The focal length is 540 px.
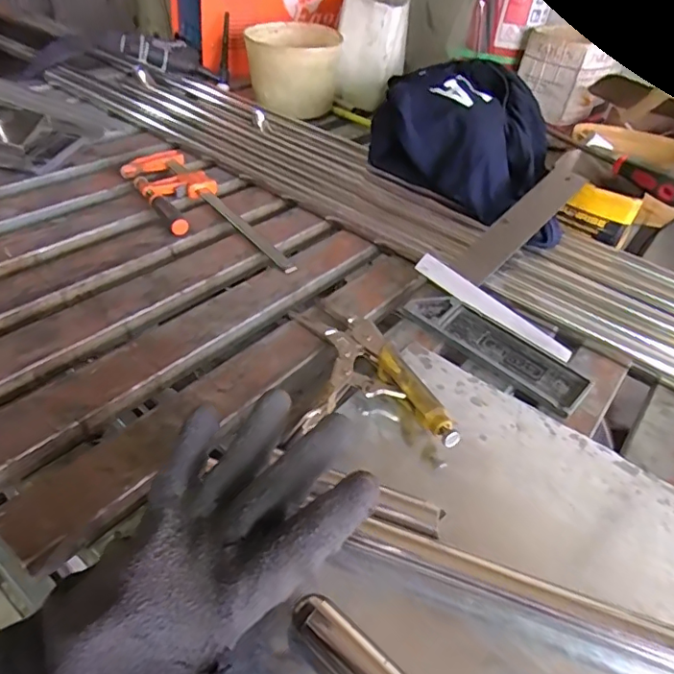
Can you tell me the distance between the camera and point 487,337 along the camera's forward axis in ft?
1.677

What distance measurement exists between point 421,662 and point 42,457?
0.946ft

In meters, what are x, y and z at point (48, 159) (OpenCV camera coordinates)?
(-0.371, -0.228, 0.696)

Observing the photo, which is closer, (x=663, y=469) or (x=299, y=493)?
(x=299, y=493)

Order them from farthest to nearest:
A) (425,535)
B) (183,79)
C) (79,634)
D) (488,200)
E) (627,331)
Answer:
(183,79), (488,200), (627,331), (425,535), (79,634)

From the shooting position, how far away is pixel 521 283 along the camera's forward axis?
58.2cm

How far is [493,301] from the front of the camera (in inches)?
21.58

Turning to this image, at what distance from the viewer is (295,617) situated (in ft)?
0.971

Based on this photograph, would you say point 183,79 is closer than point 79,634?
No

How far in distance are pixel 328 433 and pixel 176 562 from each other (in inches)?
3.73

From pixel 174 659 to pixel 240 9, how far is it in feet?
3.268

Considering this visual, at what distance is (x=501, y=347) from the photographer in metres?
0.506

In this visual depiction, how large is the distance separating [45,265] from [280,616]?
0.430 m

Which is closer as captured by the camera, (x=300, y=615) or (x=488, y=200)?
(x=300, y=615)

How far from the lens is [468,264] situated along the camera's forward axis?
56.8 centimetres

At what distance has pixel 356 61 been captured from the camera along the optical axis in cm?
92.7

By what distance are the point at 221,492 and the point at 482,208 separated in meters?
0.490

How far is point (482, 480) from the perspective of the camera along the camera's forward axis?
40.5cm

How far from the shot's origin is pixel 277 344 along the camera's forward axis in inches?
19.07

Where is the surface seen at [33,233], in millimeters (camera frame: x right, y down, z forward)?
(-329, -112, 586)

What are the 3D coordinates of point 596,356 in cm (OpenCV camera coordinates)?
(25.8, 2.0, 53.8)

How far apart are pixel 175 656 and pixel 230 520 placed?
6.0 cm

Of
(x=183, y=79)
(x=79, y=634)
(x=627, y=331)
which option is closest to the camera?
(x=79, y=634)
